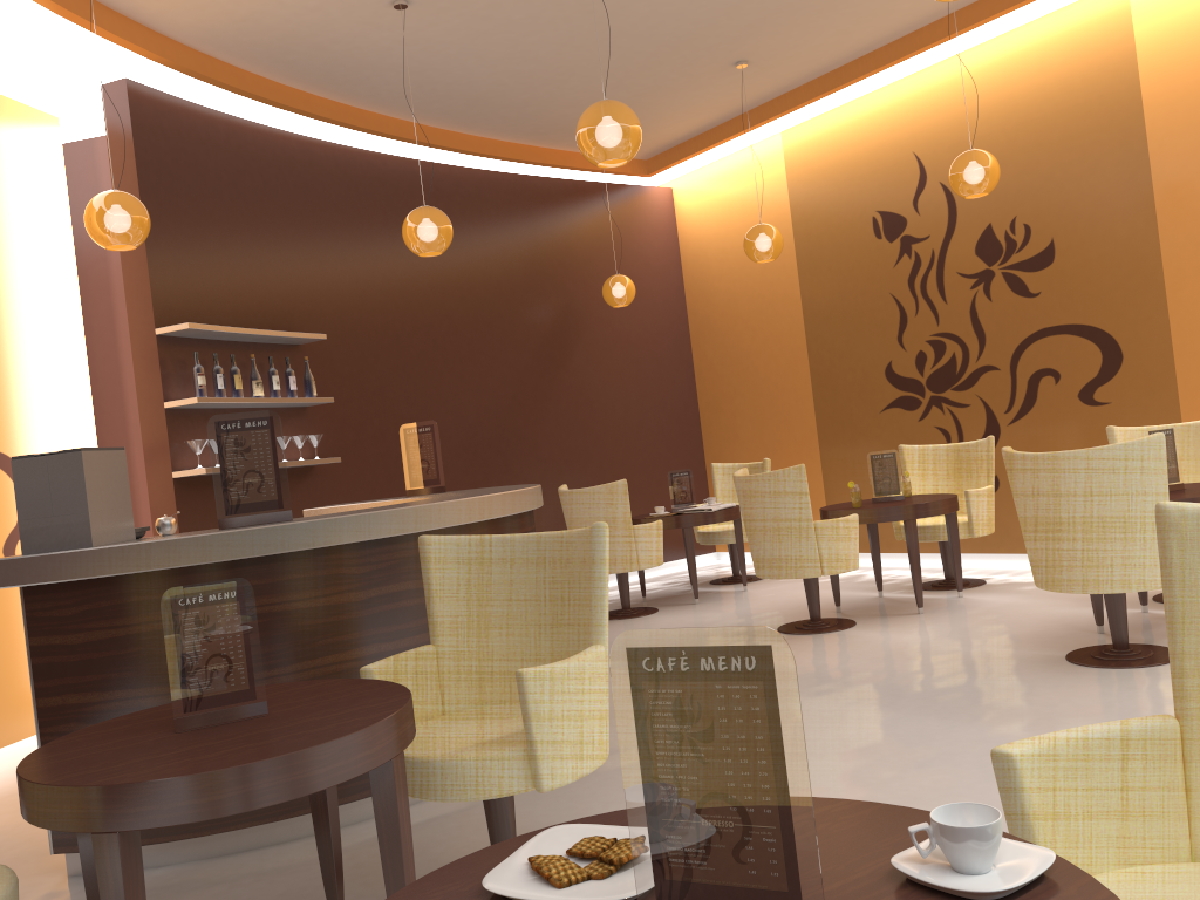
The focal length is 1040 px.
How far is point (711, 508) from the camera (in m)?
8.07
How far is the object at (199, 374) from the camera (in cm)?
634.6
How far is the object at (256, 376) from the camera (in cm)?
682.5
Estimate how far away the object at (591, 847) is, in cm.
135.8
